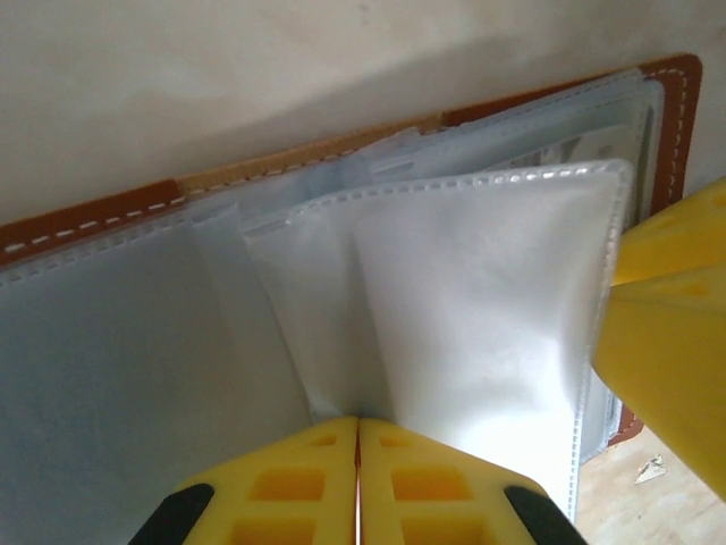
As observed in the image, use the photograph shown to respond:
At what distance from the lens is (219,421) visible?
8.1 cm

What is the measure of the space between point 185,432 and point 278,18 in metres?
0.069

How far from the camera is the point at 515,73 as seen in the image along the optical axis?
0.078 meters

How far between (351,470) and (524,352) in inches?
1.58

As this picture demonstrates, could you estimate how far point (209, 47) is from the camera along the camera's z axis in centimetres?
6.0

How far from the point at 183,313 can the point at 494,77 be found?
0.066 m

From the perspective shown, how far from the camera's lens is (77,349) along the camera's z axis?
6.7 cm

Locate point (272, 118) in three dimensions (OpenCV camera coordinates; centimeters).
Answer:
(-1.2, -2.4, 6.7)

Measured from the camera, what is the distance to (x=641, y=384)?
6.7cm

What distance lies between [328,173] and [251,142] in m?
0.012

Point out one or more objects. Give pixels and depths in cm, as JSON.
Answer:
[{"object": "grey-blue pocket leaves", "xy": [477, 295], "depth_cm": 7.9}]

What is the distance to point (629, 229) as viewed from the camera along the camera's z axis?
0.318 feet

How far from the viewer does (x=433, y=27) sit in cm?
7.0

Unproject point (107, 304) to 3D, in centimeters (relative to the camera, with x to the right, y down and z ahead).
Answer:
(-3.7, 0.4, 6.6)

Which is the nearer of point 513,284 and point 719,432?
point 719,432

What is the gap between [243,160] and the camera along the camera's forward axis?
68 mm
